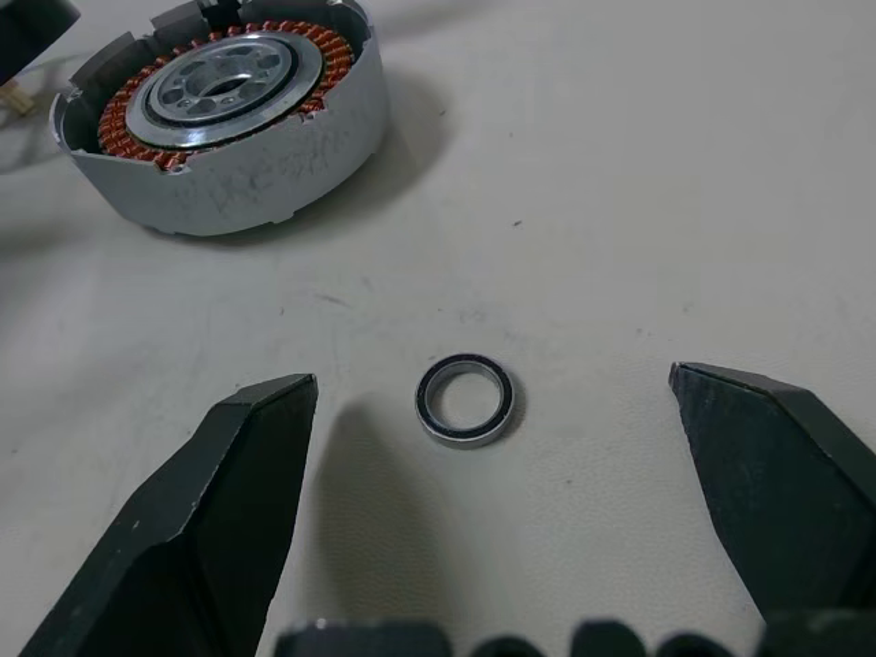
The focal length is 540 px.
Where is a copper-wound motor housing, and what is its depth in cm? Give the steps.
Pixel: (208, 130)
Endpoints: (61, 147), (384, 82)
Apparent span = √((384 − 61)² + (147 − 82)²) = 329 px
Physical span ≈ 9.2 cm
Distance from the camera = focal length × physical span ÷ apparent span = 540 × 9.2 ÷ 329 = 15.1 cm
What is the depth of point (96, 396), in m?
0.130
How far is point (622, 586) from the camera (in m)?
0.090
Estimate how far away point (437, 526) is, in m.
0.100
